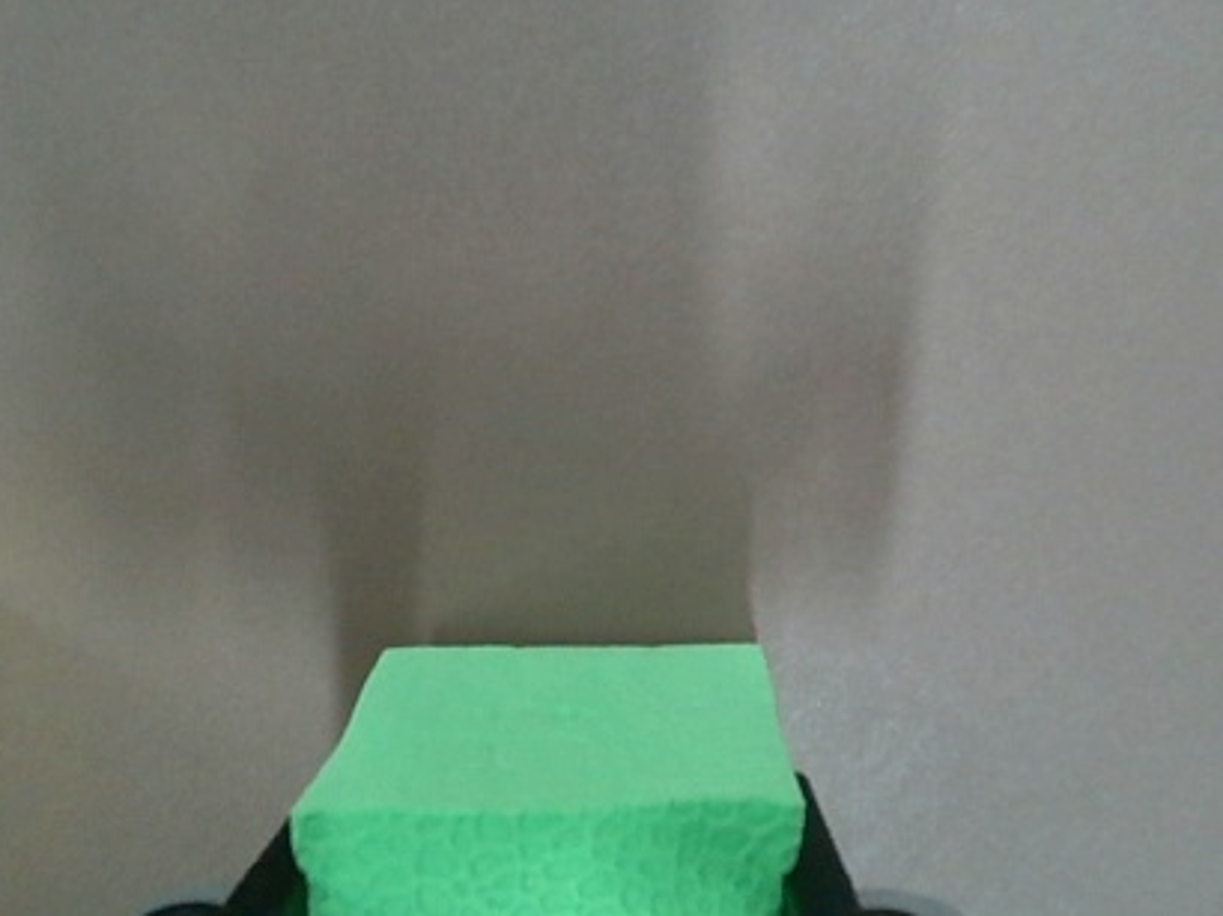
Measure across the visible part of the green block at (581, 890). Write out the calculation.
True span: about 5.4 cm
Endpoints: (308, 890), (786, 890)
Span in the image = 786 - 308 = 478 px
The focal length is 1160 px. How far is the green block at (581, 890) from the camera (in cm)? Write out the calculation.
Depth = focal length * true span / span in the image = 1160 * 5.4 / 478 = 13.1 cm
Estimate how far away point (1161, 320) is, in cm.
17.7
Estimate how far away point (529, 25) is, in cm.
17.2
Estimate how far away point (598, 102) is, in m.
0.174
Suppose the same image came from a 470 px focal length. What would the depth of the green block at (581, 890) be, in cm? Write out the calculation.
Depth = focal length * true span / span in the image = 470 * 5.4 / 478 = 5.3 cm
